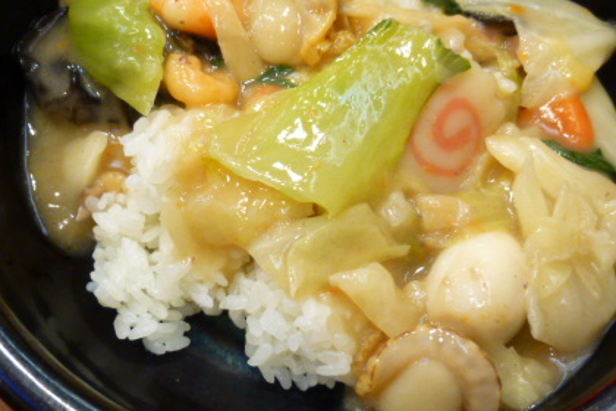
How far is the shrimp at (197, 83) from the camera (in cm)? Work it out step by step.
Opposite edges: (165, 62), (236, 102)
Physical span ≈ 2.4 cm
Span in pixels = √((236 - 165)² + (102 - 62)²) = 81 px
Focal length ≈ 680 px
Depth = focal length × physical span / span in pixels = 680 × 2.4 / 81 = 20.1 cm
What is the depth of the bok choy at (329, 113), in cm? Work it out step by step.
Opposite edges: (256, 183), (458, 55)
Physical span ≈ 6.4 cm
Span in pixels = √((458 - 256)² + (183 - 55)²) = 239 px
Depth = focal length × physical span / span in pixels = 680 × 6.4 / 239 = 18.2 cm
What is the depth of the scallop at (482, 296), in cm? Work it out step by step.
Opposite edges: (486, 232), (487, 347)
Physical span ≈ 2.8 cm
Span in pixels = √((487 - 486)² + (347 - 232)²) = 115 px
Depth = focal length × physical span / span in pixels = 680 × 2.8 / 115 = 16.6 cm
